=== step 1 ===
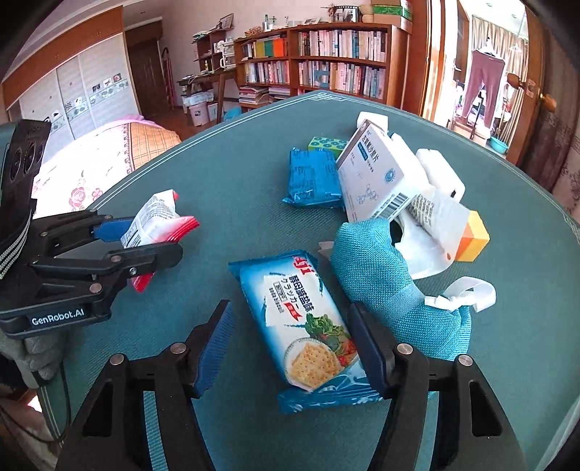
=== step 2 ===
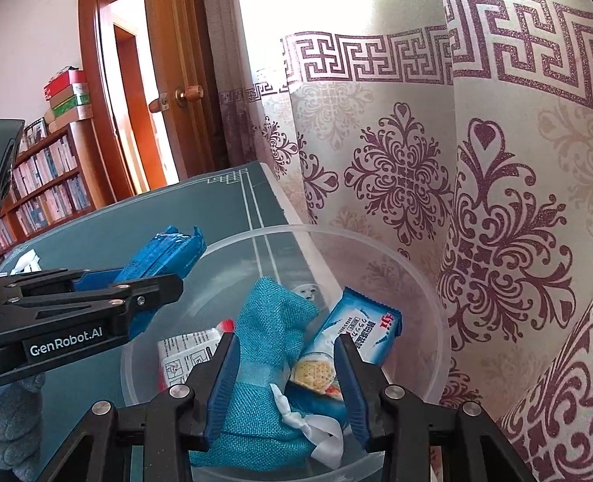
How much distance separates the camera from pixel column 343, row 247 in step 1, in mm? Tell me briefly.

Estimated at 125 mm.

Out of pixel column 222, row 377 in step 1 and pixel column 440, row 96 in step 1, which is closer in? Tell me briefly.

Pixel column 222, row 377 in step 1, it seems.

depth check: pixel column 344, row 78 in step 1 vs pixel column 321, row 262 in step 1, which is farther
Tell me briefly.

Pixel column 344, row 78 in step 1 is further away.

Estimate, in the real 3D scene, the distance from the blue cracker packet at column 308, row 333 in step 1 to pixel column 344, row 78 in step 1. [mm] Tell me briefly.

Just about 1593 mm.

